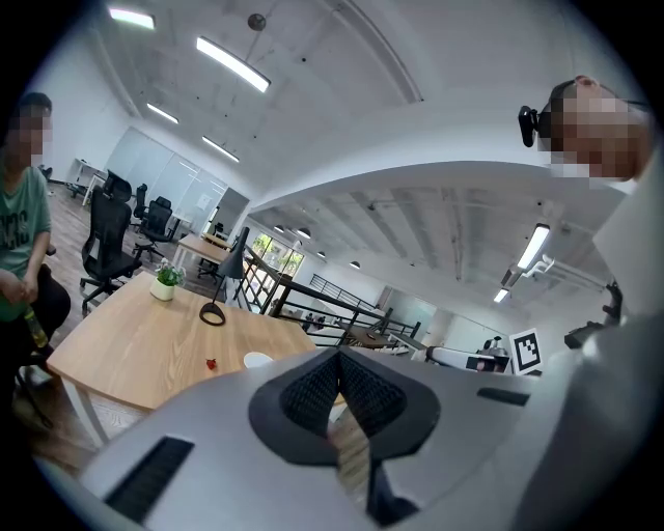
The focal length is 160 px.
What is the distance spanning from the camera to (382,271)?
6537 mm

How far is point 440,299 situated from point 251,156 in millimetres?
8291

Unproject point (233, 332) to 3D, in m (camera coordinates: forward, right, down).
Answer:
(0.697, -0.522, 0.345)

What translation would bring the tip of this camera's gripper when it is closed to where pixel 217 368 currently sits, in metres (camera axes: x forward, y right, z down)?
(0.318, -0.432, 0.319)

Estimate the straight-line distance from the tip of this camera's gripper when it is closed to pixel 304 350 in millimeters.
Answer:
965

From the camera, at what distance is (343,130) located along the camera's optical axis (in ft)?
7.154

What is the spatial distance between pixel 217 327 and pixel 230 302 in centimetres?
188.5

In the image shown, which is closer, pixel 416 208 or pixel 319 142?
pixel 319 142

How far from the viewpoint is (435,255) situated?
4509 millimetres

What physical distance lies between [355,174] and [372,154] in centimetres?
33.1

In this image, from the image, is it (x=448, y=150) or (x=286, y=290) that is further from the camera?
(x=286, y=290)

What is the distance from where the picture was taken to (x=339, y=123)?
207.8 centimetres

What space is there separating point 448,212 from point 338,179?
2445 mm

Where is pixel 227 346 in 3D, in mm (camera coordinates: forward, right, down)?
(572, -474, 360)

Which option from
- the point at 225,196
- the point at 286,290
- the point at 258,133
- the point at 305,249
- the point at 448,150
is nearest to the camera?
the point at 448,150

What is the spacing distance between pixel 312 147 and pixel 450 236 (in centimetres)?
373.3

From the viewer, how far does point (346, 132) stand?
2189 millimetres

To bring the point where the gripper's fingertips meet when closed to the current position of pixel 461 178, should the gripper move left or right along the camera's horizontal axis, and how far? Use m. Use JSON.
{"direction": "right", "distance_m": 0.774}

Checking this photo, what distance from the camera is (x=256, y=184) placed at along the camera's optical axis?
15.230ft

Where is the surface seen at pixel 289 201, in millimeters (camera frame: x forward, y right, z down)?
(2736, -827, -1206)

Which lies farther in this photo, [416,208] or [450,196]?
[416,208]

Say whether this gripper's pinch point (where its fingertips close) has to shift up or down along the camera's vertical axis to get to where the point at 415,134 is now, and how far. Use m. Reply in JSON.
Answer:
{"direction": "up", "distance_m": 1.233}

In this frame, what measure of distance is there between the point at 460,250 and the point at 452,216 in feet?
4.265

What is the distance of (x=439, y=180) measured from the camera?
0.858 meters

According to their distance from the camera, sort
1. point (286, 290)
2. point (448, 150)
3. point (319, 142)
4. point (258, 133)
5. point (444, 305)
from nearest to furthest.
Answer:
1. point (448, 150)
2. point (286, 290)
3. point (319, 142)
4. point (258, 133)
5. point (444, 305)

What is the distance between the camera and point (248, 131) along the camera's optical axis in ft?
10.292

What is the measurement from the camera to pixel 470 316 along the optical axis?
13.902 feet
